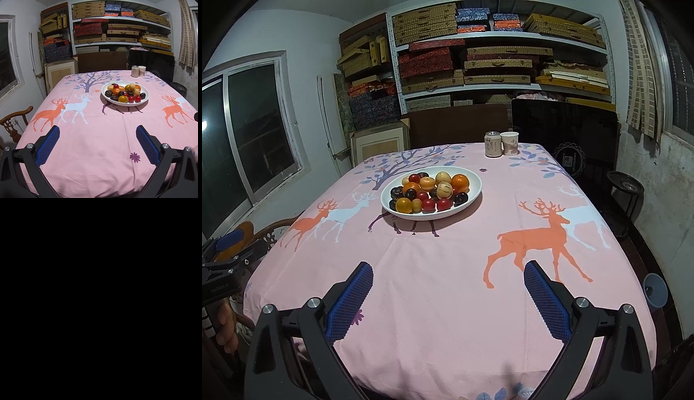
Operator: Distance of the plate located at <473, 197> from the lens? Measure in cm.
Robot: The z-distance from the camera to the plate located at <473, 197> is 40.2 cm.
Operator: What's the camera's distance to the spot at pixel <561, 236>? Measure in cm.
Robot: The distance from the camera to the spot at pixel <561, 236> is 30.9 cm.
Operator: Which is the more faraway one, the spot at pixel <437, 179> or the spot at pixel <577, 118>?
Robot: Comparing how far the spot at pixel <437, 179> and the spot at pixel <577, 118> are from the camera, the farther is the spot at pixel <577, 118>.
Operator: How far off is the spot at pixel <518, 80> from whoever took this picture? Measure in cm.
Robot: The spot at pixel <518, 80> is at a depth of 114.5 cm.
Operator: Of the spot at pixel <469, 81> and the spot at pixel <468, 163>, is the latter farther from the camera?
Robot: No.
